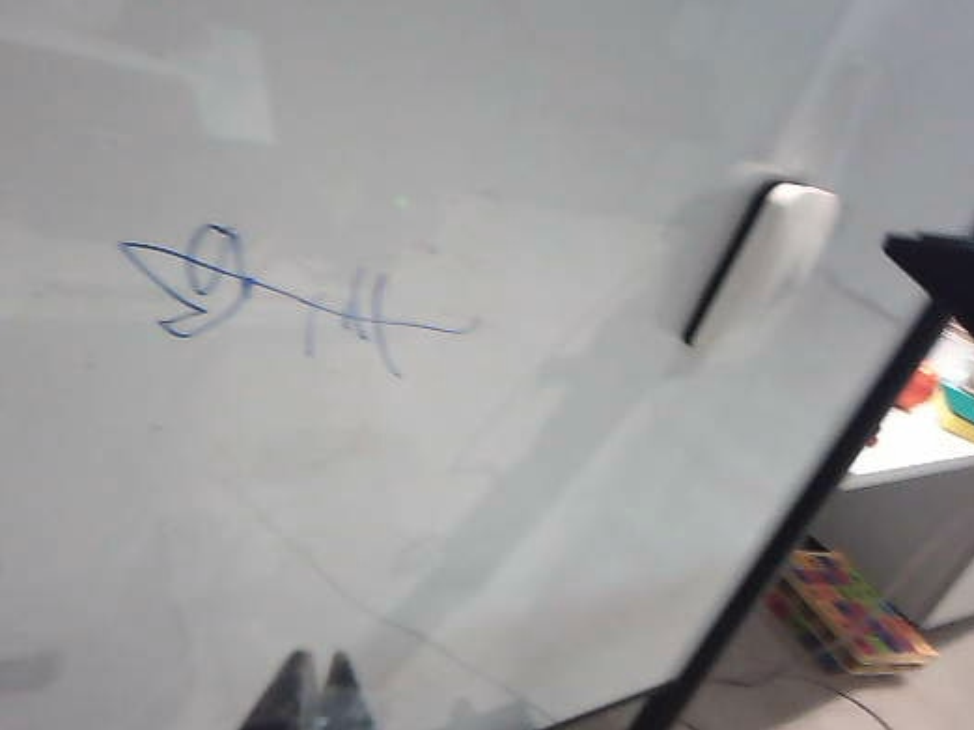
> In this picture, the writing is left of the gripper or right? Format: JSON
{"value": "left"}
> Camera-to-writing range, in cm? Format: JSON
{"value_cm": 39.3}
